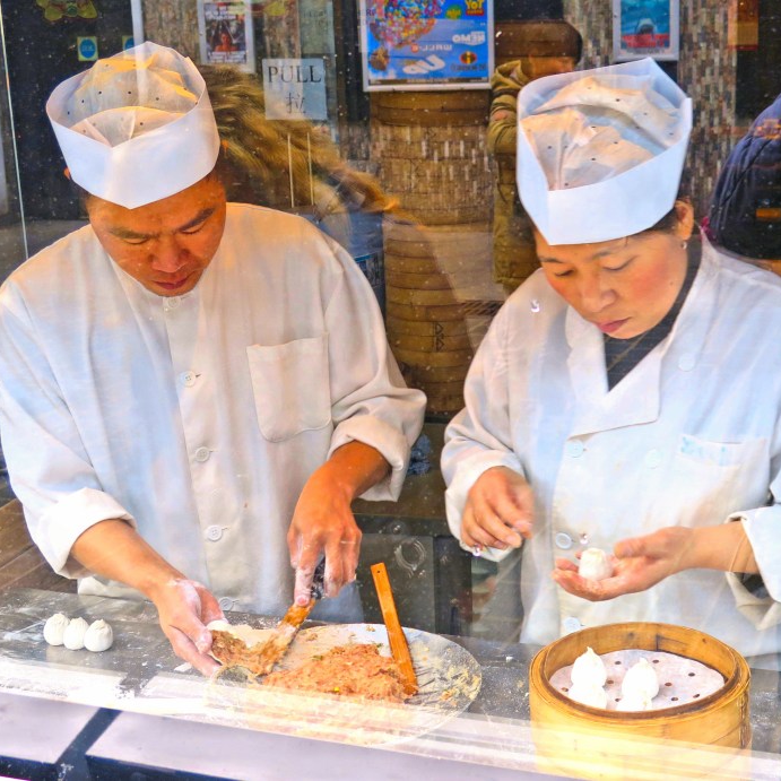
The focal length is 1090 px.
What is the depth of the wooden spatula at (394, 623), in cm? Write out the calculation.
Endpoints: (377, 563), (412, 696)
True size ≈ 20.8 cm
Size in pixels = √((412 − 377)² + (696 − 563)²) = 138 px
Depth = focal length × true size ÷ size in pixels = 1090 × 20.8 ÷ 138 = 164.3 cm
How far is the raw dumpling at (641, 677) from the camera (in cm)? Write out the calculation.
Endpoints: (642, 657), (642, 701)
True size ≈ 5.3 cm
Size in pixels = 701 − 657 = 44 px
Depth = focal length × true size ÷ size in pixels = 1090 × 5.3 ÷ 44 = 131.3 cm
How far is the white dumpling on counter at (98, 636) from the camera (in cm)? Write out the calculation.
Endpoints: (99, 619), (99, 652)
True size ≈ 5.2 cm
Size in pixels = 652 − 619 = 33 px
Depth = focal length × true size ÷ size in pixels = 1090 × 5.2 ÷ 33 = 171.8 cm
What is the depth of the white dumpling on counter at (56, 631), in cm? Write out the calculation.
Endpoints: (60, 612), (50, 645)
True size ≈ 5.5 cm
Size in pixels = √((60 − 50)² + (645 − 612)²) = 34 px
Depth = focal length × true size ÷ size in pixels = 1090 × 5.5 ÷ 34 = 176.3 cm
